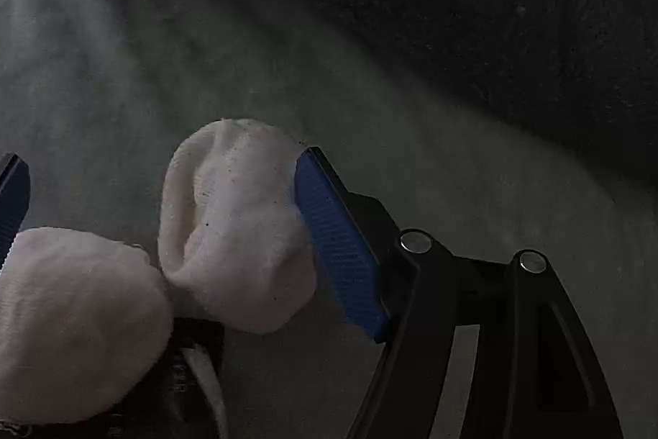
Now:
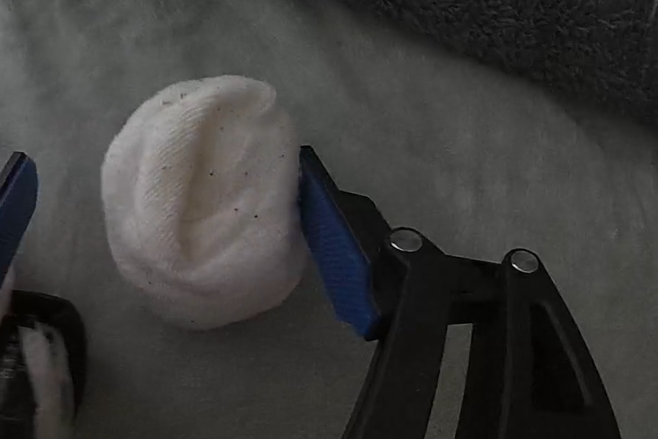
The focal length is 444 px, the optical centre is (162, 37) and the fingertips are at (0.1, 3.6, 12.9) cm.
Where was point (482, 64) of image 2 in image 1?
[529, 131]
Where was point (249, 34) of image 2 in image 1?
[347, 95]
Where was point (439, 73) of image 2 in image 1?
[493, 136]
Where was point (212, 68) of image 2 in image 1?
[317, 123]
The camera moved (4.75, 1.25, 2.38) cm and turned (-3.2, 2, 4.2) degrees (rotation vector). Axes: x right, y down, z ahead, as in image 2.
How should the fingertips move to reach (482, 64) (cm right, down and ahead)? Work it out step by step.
Match in image 1: (529, 131)
Lens distortion: too large to triangulate
Depth by eye ≈ 14.4 cm
Right of the camera ≈ 12.9 cm
Down from the camera ≈ 1.1 cm
From the fingertips = (right, down, depth) - fingertips = (12.9, 1.1, 14.4) - (0.1, 3.6, 12.9) = (12.8, -2.5, 1.5) cm
Between the fingers? no
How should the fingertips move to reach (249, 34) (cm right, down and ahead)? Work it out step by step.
Match in image 1: (347, 95)
Lens distortion: too large to triangulate
Depth by eye ≈ 17.0 cm
Right of the camera = (x - centre x) * depth / focal length = (249 - 162) * 17.0 / 444 = 3.3 cm
Down from the camera = (y - centre y) * depth / focal length = (34 - 37) * 17.0 / 444 = -0.1 cm
From the fingertips = (right, down, depth) - fingertips = (3.3, -0.1, 17.0) - (0.1, 3.6, 12.9) = (3.2, -3.7, 4.1) cm
Between the fingers? no
